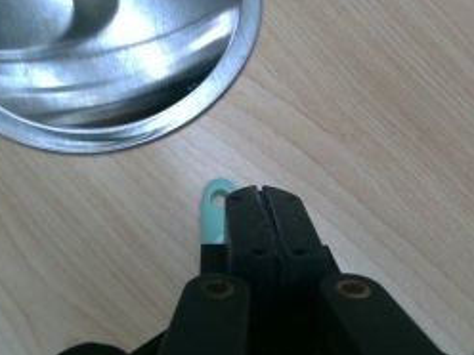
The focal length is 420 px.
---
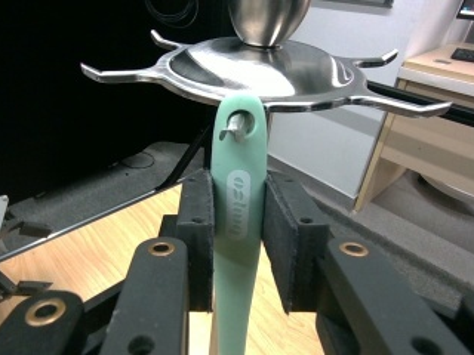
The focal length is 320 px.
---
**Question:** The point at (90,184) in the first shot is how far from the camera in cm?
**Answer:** 16.5 centimetres

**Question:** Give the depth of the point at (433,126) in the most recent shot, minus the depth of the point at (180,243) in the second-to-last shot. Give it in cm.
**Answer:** 114.5 centimetres

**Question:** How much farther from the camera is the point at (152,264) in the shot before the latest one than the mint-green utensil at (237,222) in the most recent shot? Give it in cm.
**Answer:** 5.3 centimetres

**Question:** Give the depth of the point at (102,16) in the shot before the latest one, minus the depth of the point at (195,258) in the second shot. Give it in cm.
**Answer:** 10.5 centimetres

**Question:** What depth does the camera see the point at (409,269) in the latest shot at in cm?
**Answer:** 138.6 centimetres

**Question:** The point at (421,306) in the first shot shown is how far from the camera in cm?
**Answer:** 16.2 centimetres

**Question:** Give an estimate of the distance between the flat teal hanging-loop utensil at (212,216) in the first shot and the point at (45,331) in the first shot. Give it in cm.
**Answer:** 7.6 centimetres

